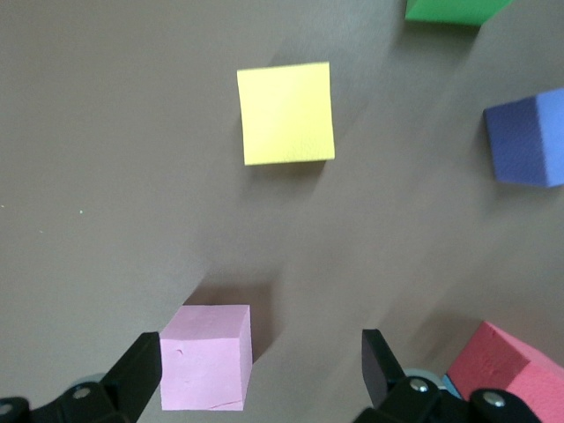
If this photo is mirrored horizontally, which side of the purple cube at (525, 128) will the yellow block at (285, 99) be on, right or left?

Right.

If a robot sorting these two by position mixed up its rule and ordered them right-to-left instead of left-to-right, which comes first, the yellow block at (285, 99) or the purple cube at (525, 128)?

The purple cube.

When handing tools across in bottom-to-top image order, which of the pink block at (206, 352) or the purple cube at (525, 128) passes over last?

The purple cube.

